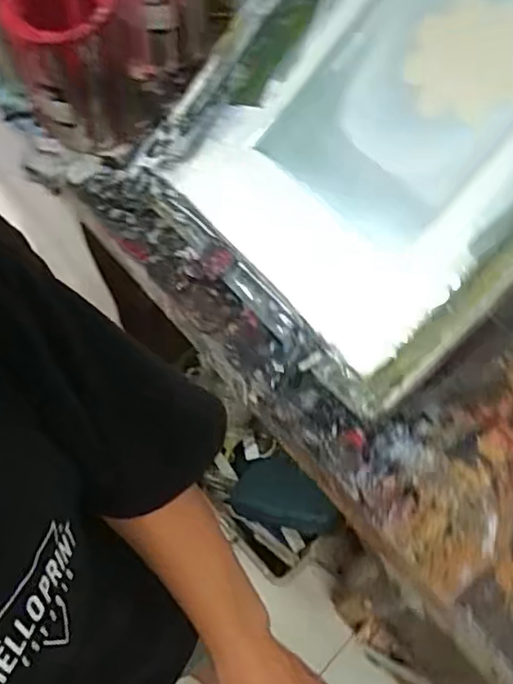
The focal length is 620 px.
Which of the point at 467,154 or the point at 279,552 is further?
the point at 279,552

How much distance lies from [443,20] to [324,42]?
128 mm

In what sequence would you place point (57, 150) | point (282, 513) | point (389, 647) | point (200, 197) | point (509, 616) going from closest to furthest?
point (509, 616) → point (200, 197) → point (57, 150) → point (389, 647) → point (282, 513)

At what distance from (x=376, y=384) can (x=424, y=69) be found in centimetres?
28.6

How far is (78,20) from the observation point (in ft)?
2.084

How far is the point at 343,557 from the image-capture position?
3.840 ft

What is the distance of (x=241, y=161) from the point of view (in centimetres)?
63.8

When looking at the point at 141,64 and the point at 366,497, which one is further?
the point at 141,64

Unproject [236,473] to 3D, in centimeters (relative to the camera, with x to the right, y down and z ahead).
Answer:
(-4.3, 27.6, 128.9)

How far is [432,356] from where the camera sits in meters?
0.502

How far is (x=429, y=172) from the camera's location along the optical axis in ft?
1.899

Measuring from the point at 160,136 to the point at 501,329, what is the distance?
39.7cm

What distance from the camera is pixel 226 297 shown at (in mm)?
621

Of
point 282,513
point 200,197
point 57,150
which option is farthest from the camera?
point 282,513

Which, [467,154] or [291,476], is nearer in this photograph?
[467,154]

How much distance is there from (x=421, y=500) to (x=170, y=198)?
1.226 ft

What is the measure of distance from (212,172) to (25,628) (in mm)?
491

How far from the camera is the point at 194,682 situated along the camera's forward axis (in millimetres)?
1143

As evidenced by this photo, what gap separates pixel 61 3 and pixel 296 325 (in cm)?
40.9

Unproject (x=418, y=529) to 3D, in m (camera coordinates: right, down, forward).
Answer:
(0.138, 0.161, 0.524)

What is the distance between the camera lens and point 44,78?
0.666m

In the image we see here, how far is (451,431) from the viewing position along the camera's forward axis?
0.564m

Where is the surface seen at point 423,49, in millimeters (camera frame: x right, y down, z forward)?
(147, -257, 568)
